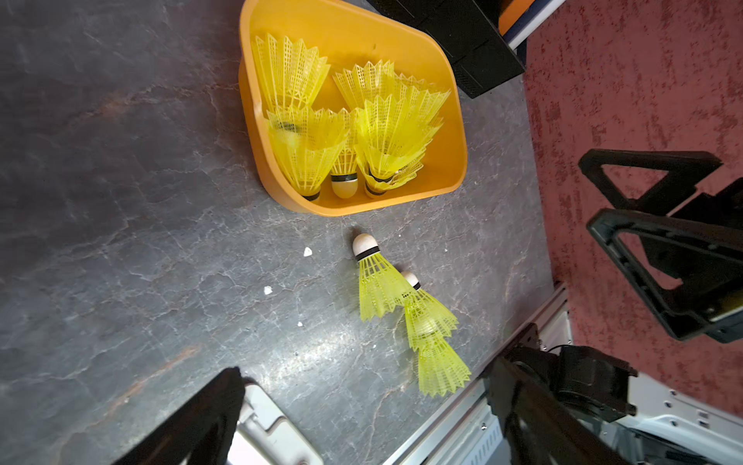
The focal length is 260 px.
the orange-yellow plastic storage box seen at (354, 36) offset from fingertips: Left 13 millimeters; up 131 millimeters; forward 242 millimeters.
the neon yellow-green shuttlecock seen at (292, 68) horizontal offset from tool tip: Left 59 millimeters.
Up/down (gripper camera) from the gripper's centerline to the neon yellow-green shuttlecock seen at (292, 68): Up.
jaw tips to the neon yellow-green shuttlecock seen at (292, 68) forward along the gripper's axis: 174 millimeters.
